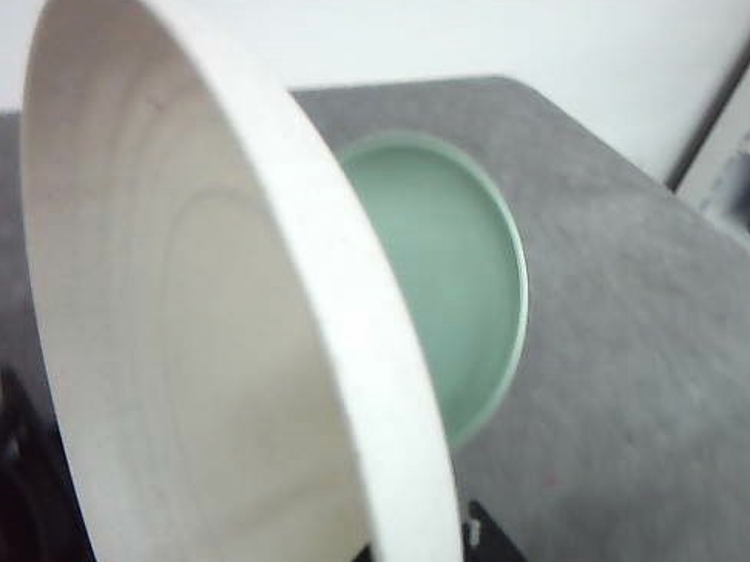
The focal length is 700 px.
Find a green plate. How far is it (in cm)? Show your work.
Pixel: (440, 215)
Edges: (404, 133), (504, 391)
Apparent span = √((504 - 404)² + (391 - 133)²) = 277 px
Real span ≈ 16.5 cm
Distance = focal length × real span / apparent span = 700 × 16.5 / 277 = 41.7 cm
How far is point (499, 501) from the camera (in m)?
0.474
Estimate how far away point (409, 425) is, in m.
0.091
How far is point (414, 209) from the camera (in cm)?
43.8
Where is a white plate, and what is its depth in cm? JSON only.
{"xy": [241, 388], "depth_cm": 18.9}
